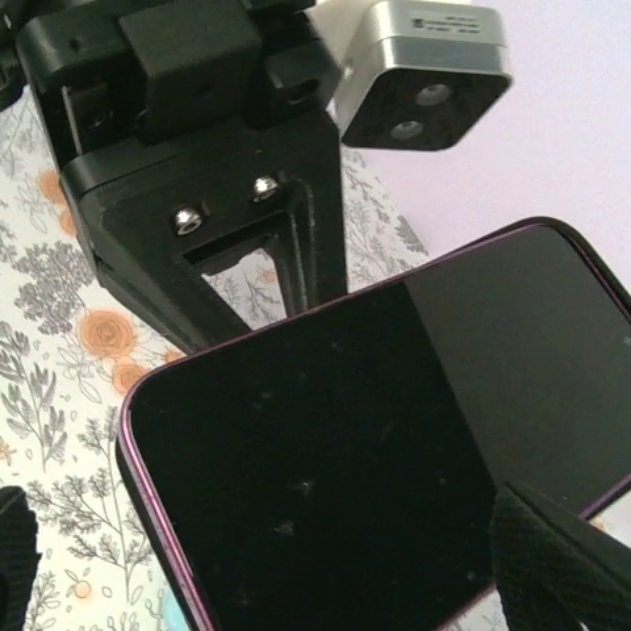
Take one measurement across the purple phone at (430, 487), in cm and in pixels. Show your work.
Real span ≈ 7.0 cm
Opposite edges: (353, 294), (476, 599)
Apparent span = √((476 - 353)² + (599 - 294)²) = 329 px
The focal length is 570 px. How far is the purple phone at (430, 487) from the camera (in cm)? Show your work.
Distance from the camera = focal length × real span / apparent span = 570 × 7.0 / 329 = 12.1 cm
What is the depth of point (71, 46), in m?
0.110
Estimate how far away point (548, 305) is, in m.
0.153
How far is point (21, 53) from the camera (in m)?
0.113
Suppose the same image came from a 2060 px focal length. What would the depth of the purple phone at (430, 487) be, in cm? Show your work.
Distance from the camera = focal length × real span / apparent span = 2060 × 7.0 / 329 = 43.8 cm
